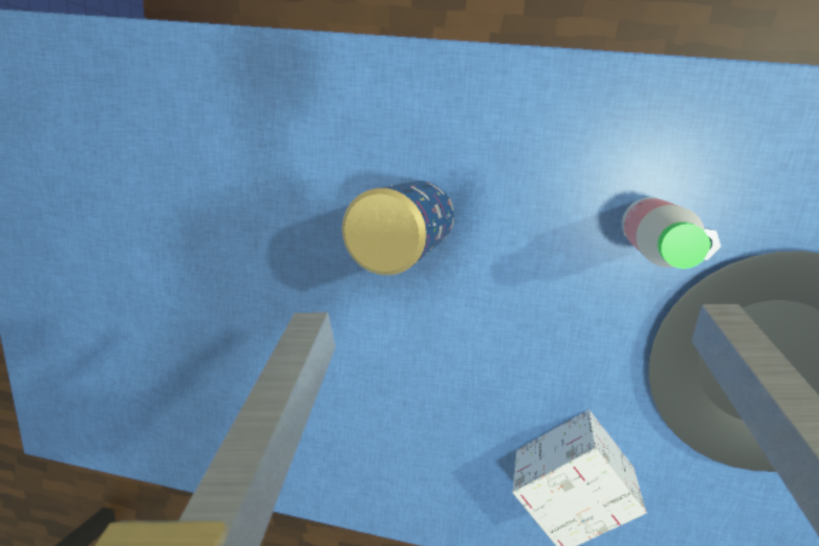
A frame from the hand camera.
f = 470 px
### In this picture, the bottle at pixel (x=666, y=233) is left of the gripper or right?
Right

### In which direction and by how much should the end effector translate sideways to align with the plate at pixel (x=814, y=332), in centimeters?
30.3 cm to the right

### The box at pixel (x=576, y=482): nearer than 21 cm to the end effector's fingertips?
No

### Tell me the along-axis distance from the gripper's tips to the bottle at pixel (x=666, y=233). (Unit: centimeters)
18.3 cm

### How close are the fingertips to the can at pixel (x=397, y=225), distance-wise, in centimeters?
22.8 cm

### How much do the fingers need to go left or right to get in line with pixel (x=632, y=361), in centimeters?
15.4 cm to the right

### Does the end effector have to travel left to line up with pixel (x=329, y=201)?
Yes

### Could you estimate how far pixel (x=595, y=454) is from the fingertips of the gripper, in centimeters?
34.0 cm

